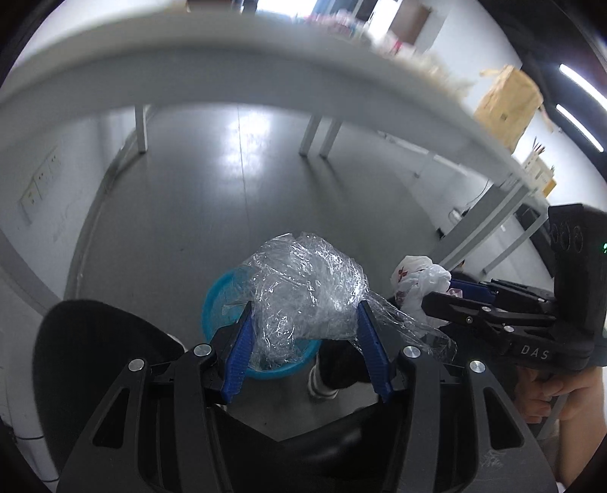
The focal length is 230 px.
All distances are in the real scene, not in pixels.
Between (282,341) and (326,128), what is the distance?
6.541 ft

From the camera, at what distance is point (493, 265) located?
132.5 cm

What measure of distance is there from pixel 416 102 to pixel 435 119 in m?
0.035

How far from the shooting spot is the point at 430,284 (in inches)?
5.82

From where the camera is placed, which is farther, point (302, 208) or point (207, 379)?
point (302, 208)

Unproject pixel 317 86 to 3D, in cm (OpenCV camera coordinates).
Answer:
(0.7, -10.6, 12.3)

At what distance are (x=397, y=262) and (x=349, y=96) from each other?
1.065m

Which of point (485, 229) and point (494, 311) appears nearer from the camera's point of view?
point (494, 311)

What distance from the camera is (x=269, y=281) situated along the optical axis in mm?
109

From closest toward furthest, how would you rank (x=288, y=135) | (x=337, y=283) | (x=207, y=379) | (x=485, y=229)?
(x=207, y=379), (x=337, y=283), (x=485, y=229), (x=288, y=135)

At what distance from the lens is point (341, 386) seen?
1.742 feet

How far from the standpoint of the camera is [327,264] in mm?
122

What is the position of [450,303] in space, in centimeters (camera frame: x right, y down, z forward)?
(9.8, 3.6, 13.4)

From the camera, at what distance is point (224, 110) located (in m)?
1.579

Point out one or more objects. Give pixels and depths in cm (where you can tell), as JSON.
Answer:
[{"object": "shoe", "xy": [320, 386], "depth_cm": 58.3}, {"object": "crumpled clear plastic wrap", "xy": [307, 292]}, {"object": "blue waste basket", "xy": [218, 303], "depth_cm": 49.4}, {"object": "brown paper bag", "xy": [507, 106]}]

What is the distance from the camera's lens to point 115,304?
1.852 feet

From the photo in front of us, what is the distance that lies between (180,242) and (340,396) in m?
0.790

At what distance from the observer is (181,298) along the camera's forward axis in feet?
2.214
